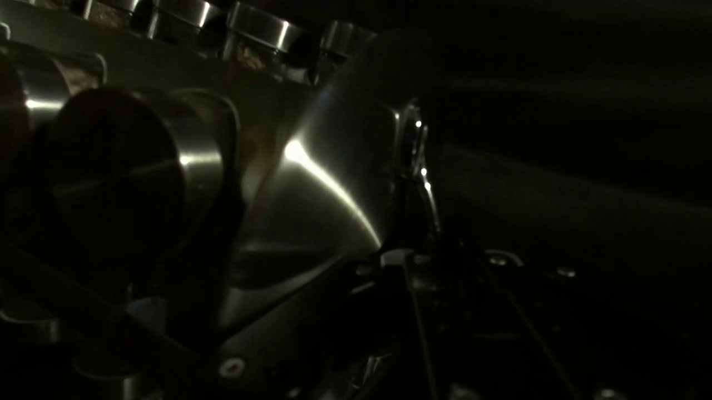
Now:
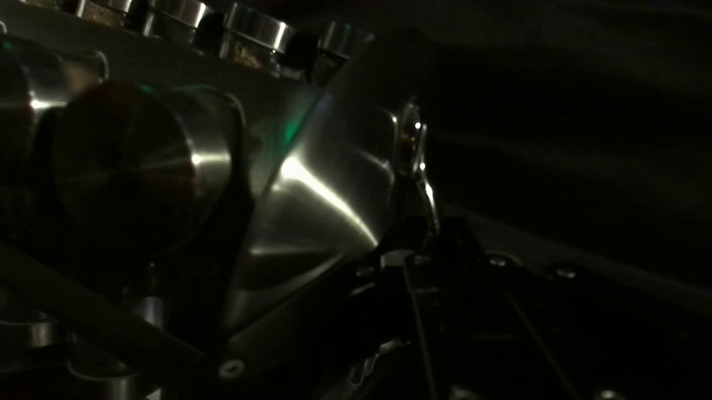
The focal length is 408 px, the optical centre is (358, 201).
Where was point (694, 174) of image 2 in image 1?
out of view
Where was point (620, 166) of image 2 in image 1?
[681, 80]
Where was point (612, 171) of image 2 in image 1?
[672, 86]
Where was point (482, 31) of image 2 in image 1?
out of view
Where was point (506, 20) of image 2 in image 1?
out of view
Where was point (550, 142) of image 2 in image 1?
[597, 62]
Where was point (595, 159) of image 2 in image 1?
[651, 75]
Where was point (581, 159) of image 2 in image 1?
[634, 77]
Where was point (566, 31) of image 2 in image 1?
out of view
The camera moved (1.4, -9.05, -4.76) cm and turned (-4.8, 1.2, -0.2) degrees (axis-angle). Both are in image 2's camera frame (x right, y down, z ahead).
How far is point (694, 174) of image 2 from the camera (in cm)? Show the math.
In image 1: out of view, so can't triangulate
Depth ≈ 34.3 cm
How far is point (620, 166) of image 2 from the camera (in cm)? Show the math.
In image 1: (681, 80)
Lens distortion: small
Corrected for the turn = (681, 80) rotated by (4.8, -1.2, 0.2) degrees = (677, 45)
Shift in y = 45 − 166 = -121 px
Pixels from centre = 45 − 201 = -156 px
Depth = (focal length × move down − pixels from centre × move ahead) ÷ shift = (408 × (-9.05) − (-156) × (-4.76)) ÷ (-121) = (-3692.4 − 742.56) ÷ (-121) = -4434.96 ÷ (-121) = 36.7 cm
